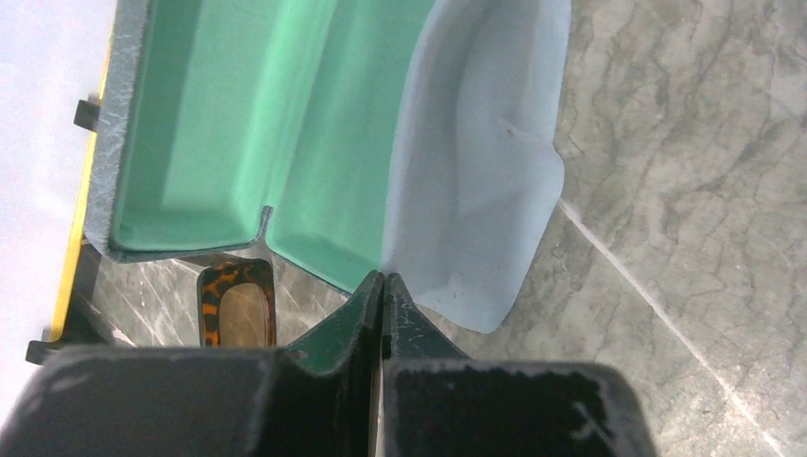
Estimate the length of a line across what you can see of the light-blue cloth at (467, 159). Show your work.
True size ~ 6.2 cm
Opposite edges: (394, 150), (563, 171)
Size in the image = sqrt((563 - 394)**2 + (171 - 150)**2) = 170 px
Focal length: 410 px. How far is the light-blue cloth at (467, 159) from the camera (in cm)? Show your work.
Distance = focal length * true size / size in the image = 410 * 6.2 / 170 = 15.0 cm
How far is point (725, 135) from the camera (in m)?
0.128
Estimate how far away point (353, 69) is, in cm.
17.5
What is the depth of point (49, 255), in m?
0.235
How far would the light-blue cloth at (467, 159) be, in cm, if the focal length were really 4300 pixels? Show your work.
Distance = focal length * true size / size in the image = 4300 * 6.2 / 170 = 156.8 cm
